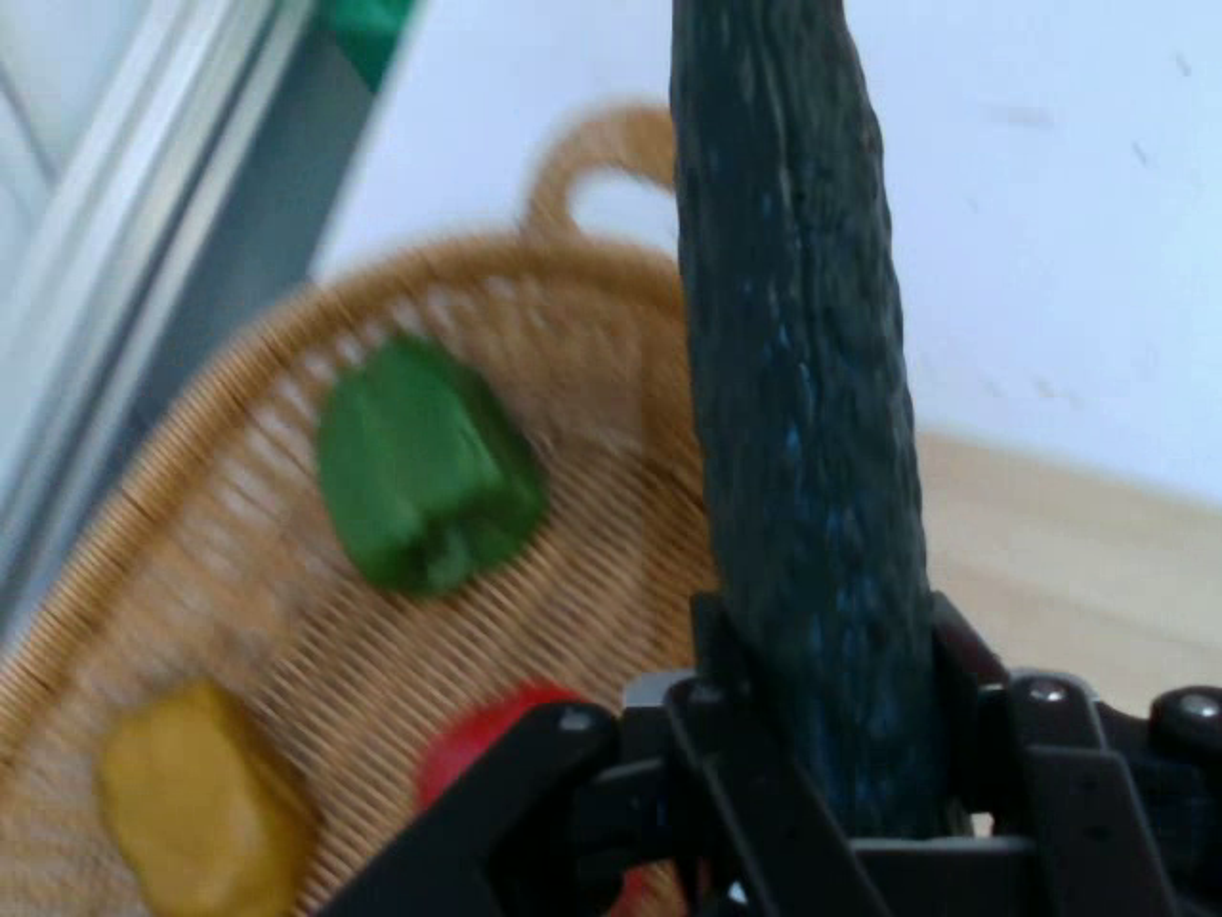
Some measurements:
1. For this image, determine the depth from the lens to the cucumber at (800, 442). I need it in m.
~0.144 m
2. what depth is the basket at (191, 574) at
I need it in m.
~0.430 m
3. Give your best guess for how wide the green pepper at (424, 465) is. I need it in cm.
~7.3 cm
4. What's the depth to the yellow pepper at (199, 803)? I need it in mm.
~379 mm
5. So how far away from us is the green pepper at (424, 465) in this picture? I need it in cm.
~38.3 cm
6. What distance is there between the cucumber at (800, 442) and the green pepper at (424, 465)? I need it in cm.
~25.3 cm
